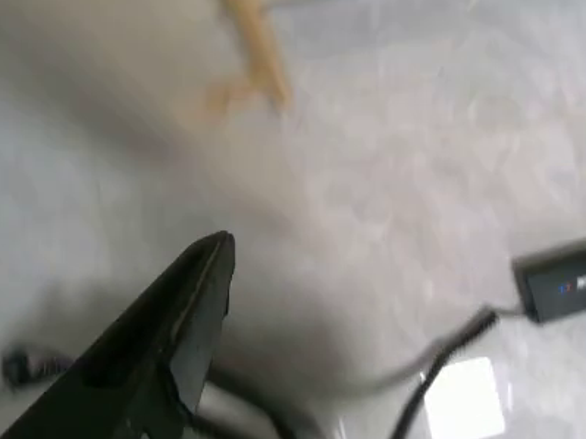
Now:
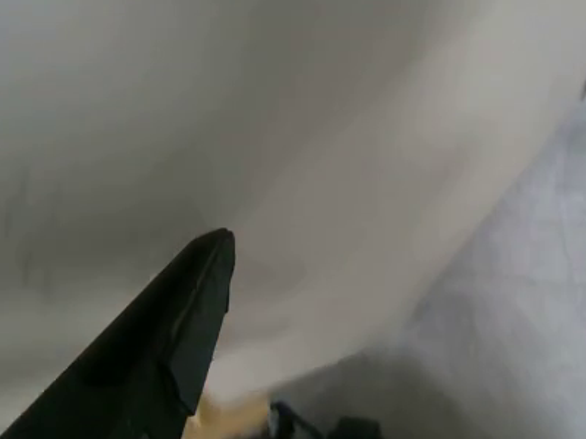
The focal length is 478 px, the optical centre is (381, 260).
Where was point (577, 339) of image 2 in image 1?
[307, 216]
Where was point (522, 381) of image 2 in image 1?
[273, 266]
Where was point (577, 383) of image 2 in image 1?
[318, 251]
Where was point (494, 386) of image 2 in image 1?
[252, 279]
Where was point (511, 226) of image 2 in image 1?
[225, 139]
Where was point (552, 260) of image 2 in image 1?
[268, 157]
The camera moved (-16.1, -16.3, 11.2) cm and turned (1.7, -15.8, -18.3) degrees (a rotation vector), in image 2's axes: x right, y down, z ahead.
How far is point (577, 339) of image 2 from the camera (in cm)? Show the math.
Same point in image 1: (307, 216)
Lens distortion: small
With the camera's turn undone = (307, 216) rotated by (-1.7, 15.8, 18.3) degrees = (453, 230)
Disparity in x = 453 − 577 = -124 px
Pixels from centre = 453 − 381 = 72 px
Depth = (focal length × move right − pixels from centre × move ahead) / disparity = (478 × (-16.1) − 72 × 11.2) / (-124) = (-7695.8 − 806.4) / (-124) = -8502.2 / (-124) = 68.6 cm
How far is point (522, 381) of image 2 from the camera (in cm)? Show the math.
Same point in image 1: (273, 266)
Lens distortion: small
With the camera's turn undone = (273, 266) rotated by (-1.7, 15.8, 18.3) degrees = (406, 267)
Disparity in x = 406 − 522 = -116 px
Pixels from centre = 406 − 381 = 25 px
Depth = (focal length × move right − pixels from centre × move ahead) / disparity = (478 × (-16.1) − 25 × 11.2) / (-116) = (-7695.8 − 280) / (-116) = -7975.8 / (-116) = 68.8 cm
